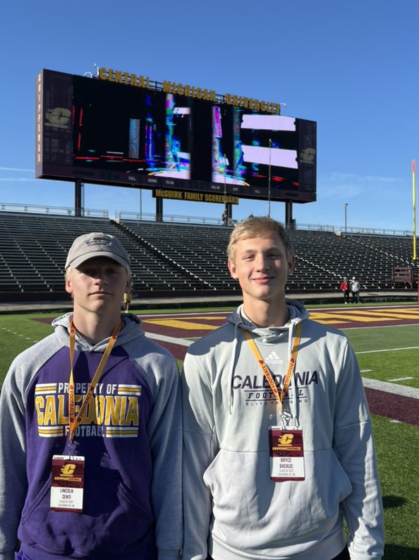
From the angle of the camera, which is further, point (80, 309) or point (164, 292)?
point (164, 292)

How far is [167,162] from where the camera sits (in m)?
36.1

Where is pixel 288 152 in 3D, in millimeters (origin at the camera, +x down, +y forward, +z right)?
(-10560, 41077, 6575)

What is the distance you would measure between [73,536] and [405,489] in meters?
3.14

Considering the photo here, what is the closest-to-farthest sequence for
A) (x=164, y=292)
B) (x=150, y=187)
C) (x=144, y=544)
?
(x=144, y=544), (x=164, y=292), (x=150, y=187)

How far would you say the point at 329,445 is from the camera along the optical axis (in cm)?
180

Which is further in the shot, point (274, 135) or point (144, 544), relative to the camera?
point (274, 135)

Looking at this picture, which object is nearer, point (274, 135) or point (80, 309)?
point (80, 309)

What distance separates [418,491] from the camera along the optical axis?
3.91 metres

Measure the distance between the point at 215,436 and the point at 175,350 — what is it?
8881 millimetres

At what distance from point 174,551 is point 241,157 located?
127 feet

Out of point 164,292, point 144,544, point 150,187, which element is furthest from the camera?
point 150,187

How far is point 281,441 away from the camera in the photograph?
1.75 m

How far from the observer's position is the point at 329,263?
40537 millimetres

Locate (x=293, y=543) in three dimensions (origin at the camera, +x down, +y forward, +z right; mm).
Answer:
(885, 1713, 281)

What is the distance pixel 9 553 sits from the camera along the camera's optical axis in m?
1.73

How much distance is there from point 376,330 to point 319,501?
1360 centimetres

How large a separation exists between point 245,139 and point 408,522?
125ft

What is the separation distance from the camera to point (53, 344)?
1.78 meters

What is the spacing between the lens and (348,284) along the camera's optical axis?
27.4 meters

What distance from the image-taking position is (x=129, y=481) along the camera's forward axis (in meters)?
1.65

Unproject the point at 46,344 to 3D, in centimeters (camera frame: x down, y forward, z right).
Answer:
(23, 179, -59)

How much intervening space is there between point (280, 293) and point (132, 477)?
0.83 meters
